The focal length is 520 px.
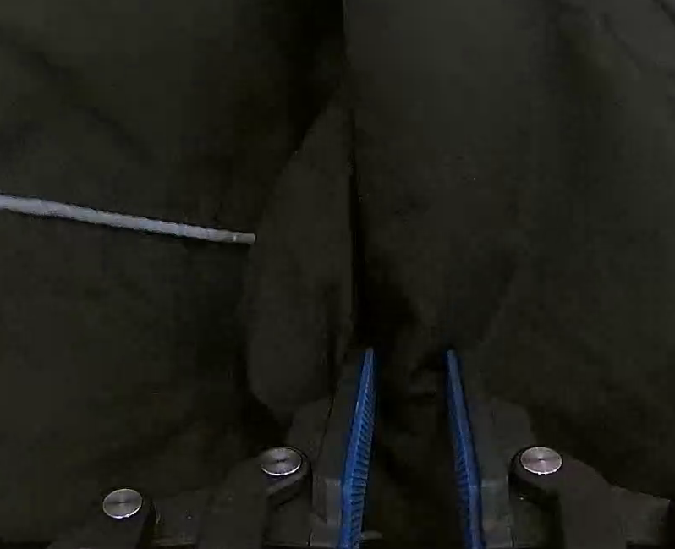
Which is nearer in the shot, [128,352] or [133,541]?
[133,541]

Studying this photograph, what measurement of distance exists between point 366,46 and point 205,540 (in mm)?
133

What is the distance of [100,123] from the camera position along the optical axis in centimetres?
14.6

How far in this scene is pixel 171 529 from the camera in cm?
7.3

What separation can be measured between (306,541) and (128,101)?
0.14 metres

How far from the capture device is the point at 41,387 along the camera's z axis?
4.79 inches

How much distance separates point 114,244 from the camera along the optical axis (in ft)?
0.46

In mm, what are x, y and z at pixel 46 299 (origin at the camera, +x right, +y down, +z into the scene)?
(-82, 9, 128)

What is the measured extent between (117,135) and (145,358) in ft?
0.22

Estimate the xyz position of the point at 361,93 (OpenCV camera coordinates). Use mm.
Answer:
(6, -51, 142)

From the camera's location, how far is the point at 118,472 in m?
0.12

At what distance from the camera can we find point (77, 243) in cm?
13.6

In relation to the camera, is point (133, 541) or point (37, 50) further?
point (37, 50)

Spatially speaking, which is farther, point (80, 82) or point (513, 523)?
point (80, 82)

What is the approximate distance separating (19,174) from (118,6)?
6.7cm

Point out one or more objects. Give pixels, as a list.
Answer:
- large black padded jacket [508, 122]

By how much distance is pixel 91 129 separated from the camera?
145mm

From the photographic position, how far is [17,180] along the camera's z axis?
13.1 cm
